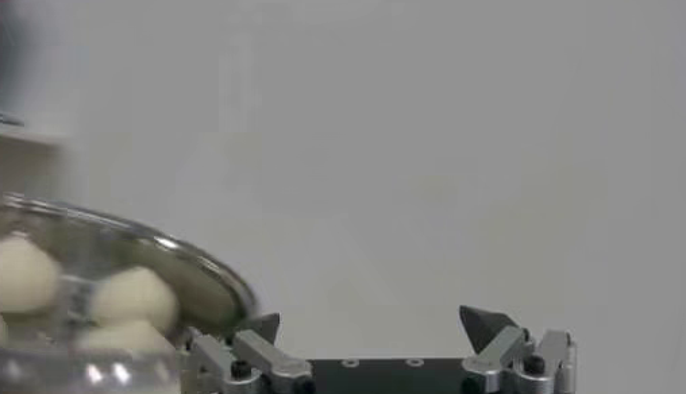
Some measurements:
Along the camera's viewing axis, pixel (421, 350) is 564 mm out.
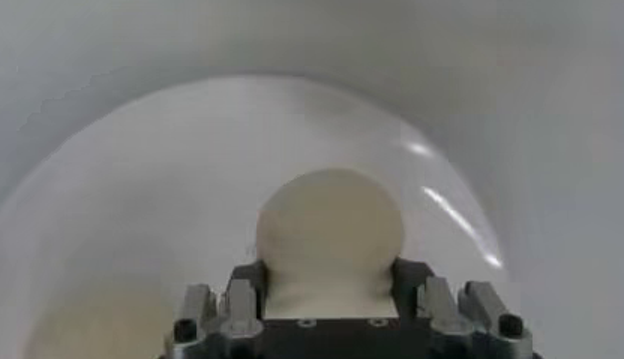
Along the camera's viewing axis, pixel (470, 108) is 320 mm out.
